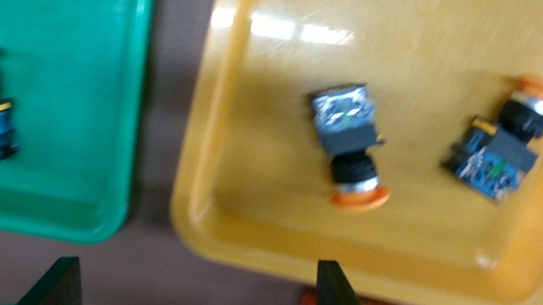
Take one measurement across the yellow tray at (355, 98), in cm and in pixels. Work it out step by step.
True size ~ 20.9 cm
Opposite edges: (194, 98), (505, 98)
Apparent size = 505 - 194 = 311 px
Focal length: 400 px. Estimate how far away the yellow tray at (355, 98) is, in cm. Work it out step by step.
Depth = focal length * true size / apparent size = 400 * 20.9 / 311 = 26.9 cm
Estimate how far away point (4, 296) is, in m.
0.31
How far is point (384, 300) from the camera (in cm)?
29.1
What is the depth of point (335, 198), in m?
0.27
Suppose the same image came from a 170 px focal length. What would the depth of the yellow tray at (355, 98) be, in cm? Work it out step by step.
Depth = focal length * true size / apparent size = 170 * 20.9 / 311 = 11.4 cm
